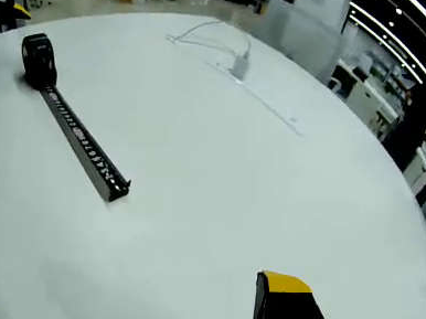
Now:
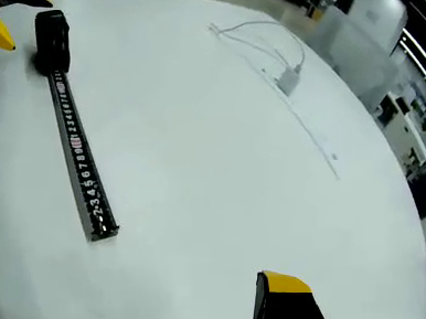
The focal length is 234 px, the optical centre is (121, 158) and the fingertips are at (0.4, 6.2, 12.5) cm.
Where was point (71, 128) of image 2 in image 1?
[71, 123]
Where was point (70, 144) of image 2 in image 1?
[74, 134]
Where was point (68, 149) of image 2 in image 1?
[74, 139]
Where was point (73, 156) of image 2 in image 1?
[80, 142]
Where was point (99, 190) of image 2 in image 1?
[108, 167]
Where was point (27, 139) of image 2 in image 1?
[34, 139]
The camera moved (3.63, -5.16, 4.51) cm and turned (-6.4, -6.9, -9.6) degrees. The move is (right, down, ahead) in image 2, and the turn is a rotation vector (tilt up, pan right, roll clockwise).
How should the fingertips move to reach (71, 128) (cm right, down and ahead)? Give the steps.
In image 1: (71, 123)
Lens distortion: small
With the camera's turn undone = (71, 123) rotated by (6.4, 6.9, 9.6) degrees = (108, 91)
Parallax in x = 108 - 71 = 37 px
Pixels from centre = 108 - 121 = -13 px
Depth = (focal length × move right - pixels from centre × move ahead) / parallax = (234 × 3.63 - (-13) × 4.51) / 37 = (849.42 - (-58.63)) / 37 = 908.05 / 37 = 24.5 cm
Right of the camera ≈ -5.4 cm
Down from the camera ≈ -3.2 cm
From the fingertips = (right, down, depth) - fingertips = (-5.4, -3.2, 24.5) - (0.4, 6.2, 12.5) = (-5.8, -9.4, 12.0) cm
If I closed now, would that point be between the fingertips? no
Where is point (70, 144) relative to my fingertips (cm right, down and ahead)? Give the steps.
In image 1: (74, 134)
Lens distortion: small
With the camera's turn undone = (74, 134) rotated by (6.4, 6.9, 9.6) degrees = (109, 103)
Parallax in y = 103 - 144 = -41 px
Pixels from centre = 103 - 158 = -55 px
Depth = (focal length × move down - pixels from centre × move ahead) / parallax = (234 × (-5.16) - (-55) × 4.51) / (-41) = (-1207.44 - (-248.05)) / (-41) = -959.39 / (-41) = 23.4 cm
Right of the camera = (x - centre x) × depth / focal length = (70 - 121) × 23.4 / 234 = -5.1 cm
Down from the camera = (y - centre y) × depth / focal length = (144 - 158) × 23.4 / 234 = -1.4 cm
From the fingertips = (right, down, depth) - fingertips = (-5.1, -1.4, 23.4) - (0.4, 6.2, 12.5) = (-5.5, -7.6, 10.9) cm
If I closed now, would that point be between the fingertips? no
